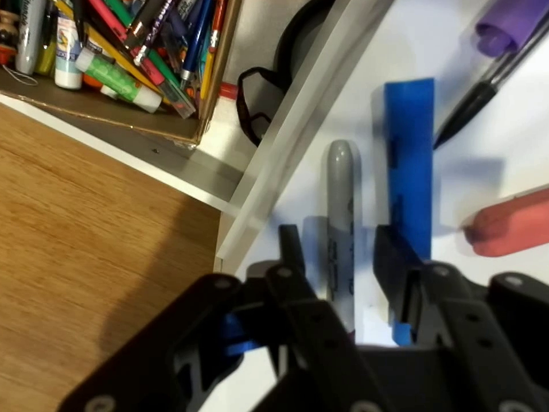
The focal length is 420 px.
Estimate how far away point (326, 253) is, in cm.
18.7
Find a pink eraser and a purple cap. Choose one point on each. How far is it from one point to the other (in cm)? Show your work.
Pink eraser: at (548, 214), depth ≈ 18.0 cm
Purple cap: at (504, 28), depth ≈ 15.0 cm
Gap across the image ≈ 7.6 cm
Depth gap = 18.0 - 15.0 = 3.0 cm
Distance = √(gap across the image² + depth gap²) = √(7.6² + 3.0²) = 8.2 cm
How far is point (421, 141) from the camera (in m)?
0.157
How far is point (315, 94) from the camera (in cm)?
31.6
